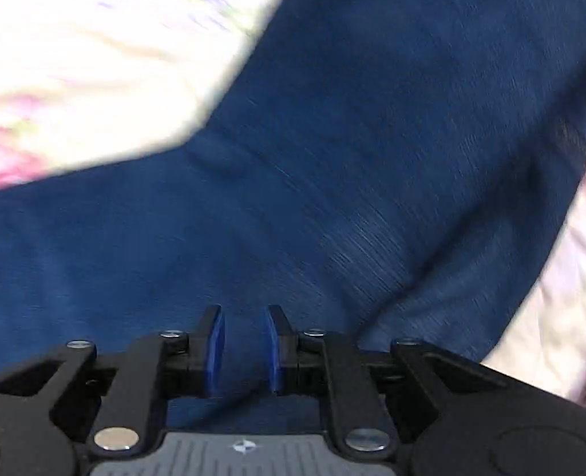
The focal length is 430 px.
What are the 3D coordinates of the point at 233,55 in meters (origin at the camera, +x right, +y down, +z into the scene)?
(-0.056, -0.181, 0.393)

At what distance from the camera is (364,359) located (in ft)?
0.320

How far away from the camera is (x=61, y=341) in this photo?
20.0 centimetres

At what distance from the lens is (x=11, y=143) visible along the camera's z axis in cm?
28.0

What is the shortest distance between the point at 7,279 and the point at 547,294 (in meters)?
0.363

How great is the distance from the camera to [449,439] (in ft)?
0.202

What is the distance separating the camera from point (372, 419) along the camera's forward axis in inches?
2.72

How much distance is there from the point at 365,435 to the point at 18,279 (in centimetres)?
22.7

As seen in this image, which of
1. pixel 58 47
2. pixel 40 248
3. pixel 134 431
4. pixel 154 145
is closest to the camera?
pixel 134 431

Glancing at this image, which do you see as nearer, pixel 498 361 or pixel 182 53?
pixel 498 361

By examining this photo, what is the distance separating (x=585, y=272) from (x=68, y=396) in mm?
365

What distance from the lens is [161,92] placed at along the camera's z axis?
34.5cm

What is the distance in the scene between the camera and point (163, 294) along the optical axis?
22.8 centimetres

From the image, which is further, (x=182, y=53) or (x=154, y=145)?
(x=182, y=53)

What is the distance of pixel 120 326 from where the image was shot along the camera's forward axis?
0.697 ft

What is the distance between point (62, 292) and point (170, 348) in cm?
15.3

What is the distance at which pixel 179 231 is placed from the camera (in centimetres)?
25.2

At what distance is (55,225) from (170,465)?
0.229 metres

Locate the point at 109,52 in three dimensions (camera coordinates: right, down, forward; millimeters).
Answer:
(-179, -184, 365)

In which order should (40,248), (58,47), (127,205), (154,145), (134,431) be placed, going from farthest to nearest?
(58,47) → (154,145) → (127,205) → (40,248) → (134,431)

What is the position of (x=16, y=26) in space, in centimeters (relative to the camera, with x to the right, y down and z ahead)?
(-32.4, -25.3, 38.1)

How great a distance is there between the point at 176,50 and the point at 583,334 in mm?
437

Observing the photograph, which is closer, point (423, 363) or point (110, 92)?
point (423, 363)
